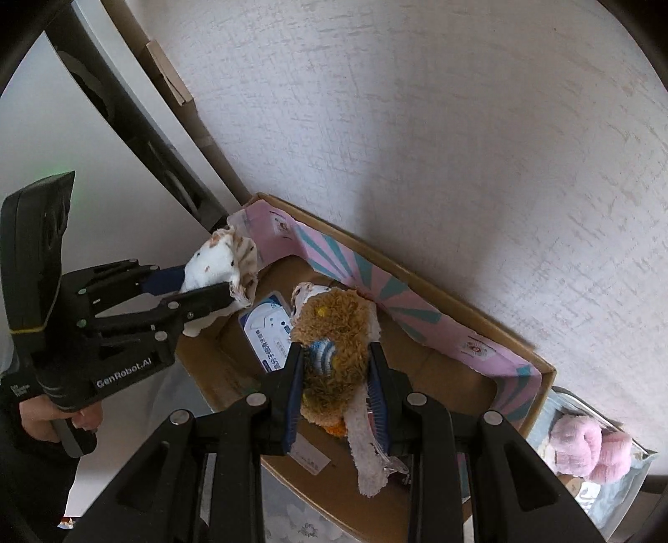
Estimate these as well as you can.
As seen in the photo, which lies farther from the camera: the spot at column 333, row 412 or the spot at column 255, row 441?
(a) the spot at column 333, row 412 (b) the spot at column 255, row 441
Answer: a
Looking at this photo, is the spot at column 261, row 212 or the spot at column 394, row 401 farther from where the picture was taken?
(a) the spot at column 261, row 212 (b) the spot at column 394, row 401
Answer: a
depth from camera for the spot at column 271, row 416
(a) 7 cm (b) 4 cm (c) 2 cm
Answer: a
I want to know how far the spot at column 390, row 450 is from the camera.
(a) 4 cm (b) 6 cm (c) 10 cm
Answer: b
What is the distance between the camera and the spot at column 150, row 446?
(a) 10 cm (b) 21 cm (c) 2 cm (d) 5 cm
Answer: d
